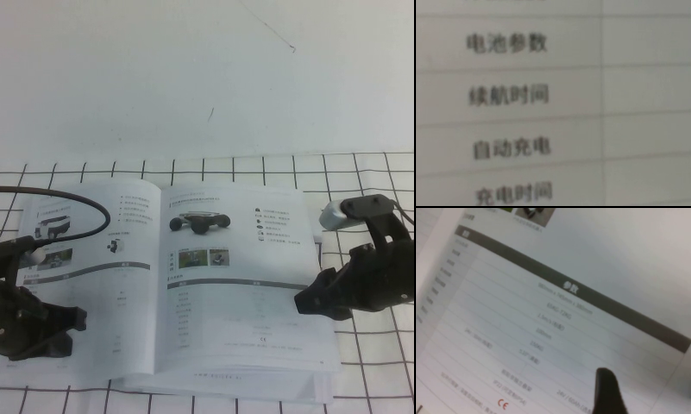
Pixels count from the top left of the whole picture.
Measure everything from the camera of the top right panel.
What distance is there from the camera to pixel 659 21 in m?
0.108

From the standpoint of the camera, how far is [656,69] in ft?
0.359

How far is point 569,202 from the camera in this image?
11.3 centimetres

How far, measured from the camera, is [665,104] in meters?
0.110

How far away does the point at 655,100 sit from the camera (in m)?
0.110

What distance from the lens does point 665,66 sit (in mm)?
109

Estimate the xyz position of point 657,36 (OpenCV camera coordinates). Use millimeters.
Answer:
(18, -12, 108)

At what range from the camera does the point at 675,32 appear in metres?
0.108

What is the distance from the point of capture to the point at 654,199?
113mm

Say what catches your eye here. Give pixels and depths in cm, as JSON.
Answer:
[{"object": "printed table", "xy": [584, 97], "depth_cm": 11.1}]
